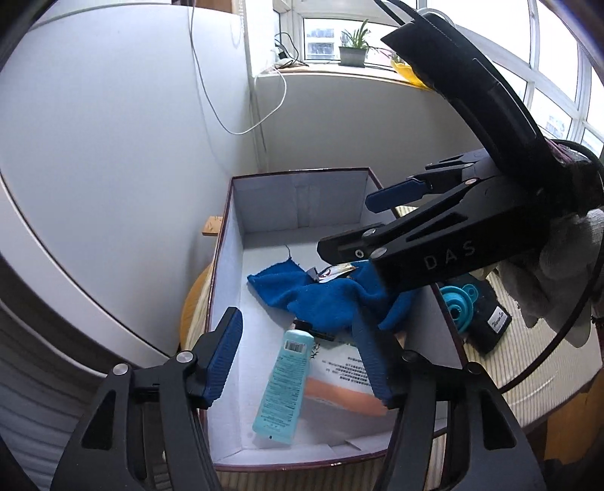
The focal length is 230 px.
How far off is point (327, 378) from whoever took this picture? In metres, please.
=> About 0.166 metres
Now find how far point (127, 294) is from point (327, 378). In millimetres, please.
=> About 254 millimetres
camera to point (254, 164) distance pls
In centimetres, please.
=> About 65.6 centimetres
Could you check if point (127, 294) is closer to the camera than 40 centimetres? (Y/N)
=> Y
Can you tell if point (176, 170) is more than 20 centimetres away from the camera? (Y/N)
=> Y
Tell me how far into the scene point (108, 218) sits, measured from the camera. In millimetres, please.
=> About 195 millimetres
